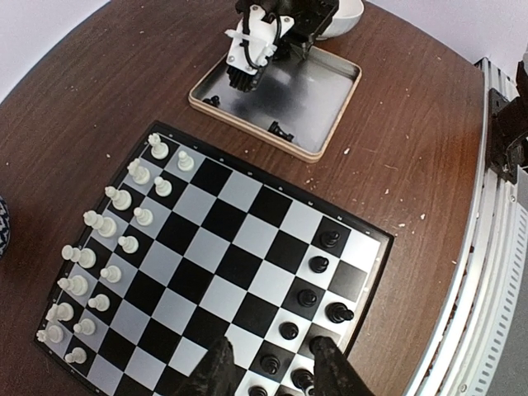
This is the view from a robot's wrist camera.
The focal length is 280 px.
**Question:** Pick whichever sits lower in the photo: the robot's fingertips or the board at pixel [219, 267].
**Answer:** The robot's fingertips.

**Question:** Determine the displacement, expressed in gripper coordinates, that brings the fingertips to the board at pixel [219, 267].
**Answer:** Left 4.8 cm, down 6.0 cm, forward 13.0 cm.

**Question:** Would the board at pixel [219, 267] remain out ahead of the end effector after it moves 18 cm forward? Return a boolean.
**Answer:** False

